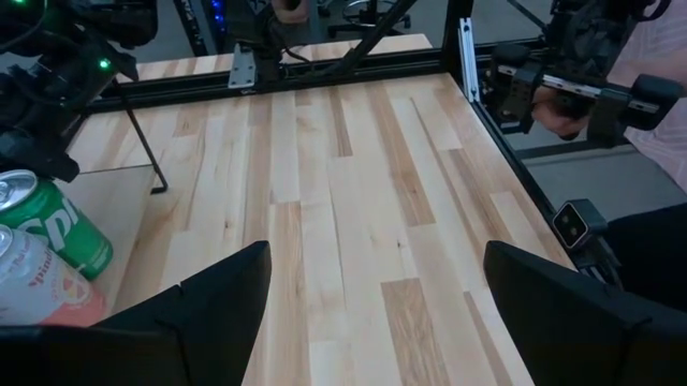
(1) The drink can at pixel [48, 296], left or right of the fingertips, and how much? Tell me briefly.
Solution: That's 24.7 centimetres left.
(2) How far left or right of the fingertips is the green can at pixel [39, 212]? Tell me briefly.
Solution: Around 27.6 centimetres left.
(3) How far in front of the end effector tip, along its axis, is the drink can at pixel [48, 296]? Tell me briefly.
Solution: About 13.2 centimetres, forward only.
